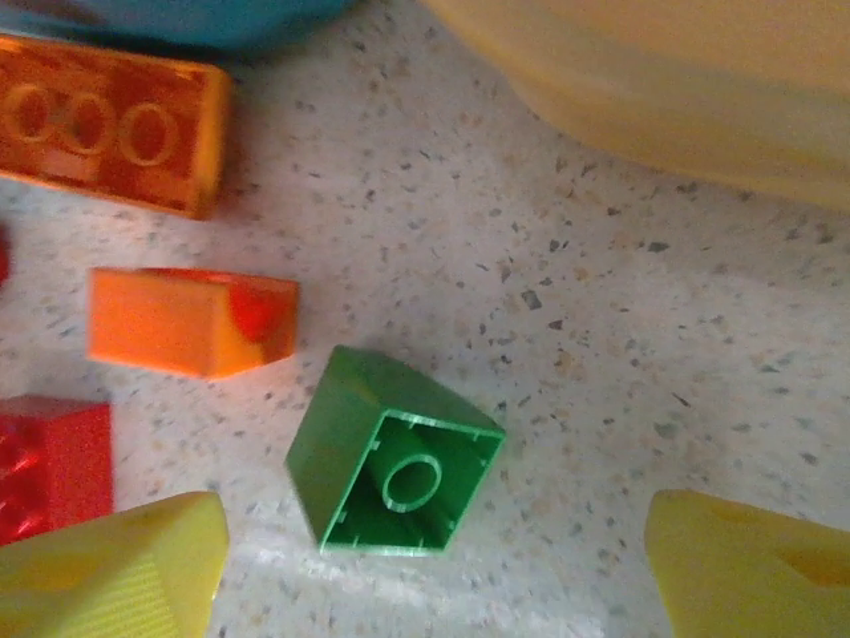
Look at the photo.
### In a pixel editor, which arrow, left or right, would you hold to drag a marker placed on the red lego at 55,439 over to the hollow-bottomed green lego at 391,457?
Right.

### Picture this frame reflected across its vertical center line. On which side of the red lego at 55,439, left or right, does the hollow-bottomed green lego at 391,457 land?
Left.

